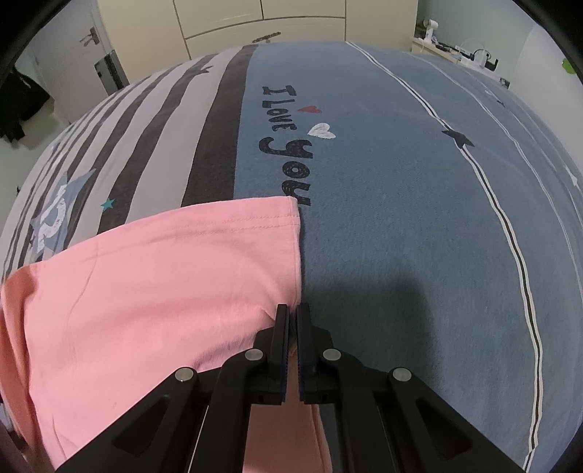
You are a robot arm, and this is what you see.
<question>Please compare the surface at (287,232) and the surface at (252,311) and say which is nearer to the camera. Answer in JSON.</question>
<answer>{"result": "surface at (252,311)"}</answer>
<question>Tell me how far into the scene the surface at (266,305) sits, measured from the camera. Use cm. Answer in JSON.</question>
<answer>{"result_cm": 13.5}</answer>
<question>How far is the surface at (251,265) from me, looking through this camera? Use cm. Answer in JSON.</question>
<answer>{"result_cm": 14.4}</answer>
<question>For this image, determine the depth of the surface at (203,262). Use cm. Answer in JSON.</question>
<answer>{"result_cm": 14.7}</answer>
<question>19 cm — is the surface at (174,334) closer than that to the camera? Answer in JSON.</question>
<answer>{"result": true}</answer>
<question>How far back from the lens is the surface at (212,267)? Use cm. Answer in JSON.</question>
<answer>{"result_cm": 14.5}</answer>
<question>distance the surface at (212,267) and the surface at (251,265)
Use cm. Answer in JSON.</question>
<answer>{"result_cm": 2.8}</answer>
